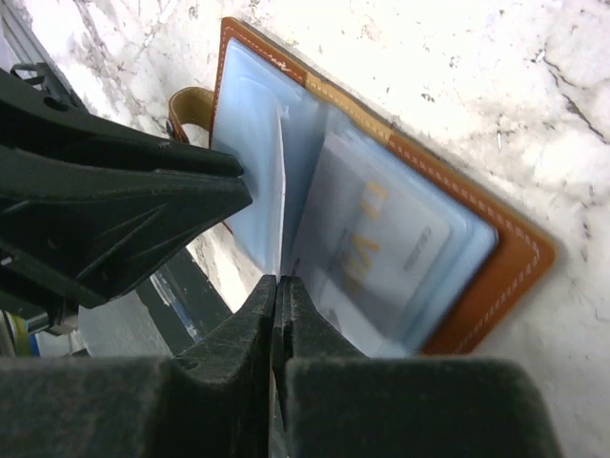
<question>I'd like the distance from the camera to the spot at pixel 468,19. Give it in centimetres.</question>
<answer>10.9</answer>
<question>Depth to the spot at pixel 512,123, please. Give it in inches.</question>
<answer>4.2</answer>
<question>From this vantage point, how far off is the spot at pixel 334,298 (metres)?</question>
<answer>0.166</answer>
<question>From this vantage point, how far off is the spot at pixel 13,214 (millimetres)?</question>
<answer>139</answer>
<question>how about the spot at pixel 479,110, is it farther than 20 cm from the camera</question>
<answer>No</answer>
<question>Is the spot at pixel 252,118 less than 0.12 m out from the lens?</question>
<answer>No</answer>
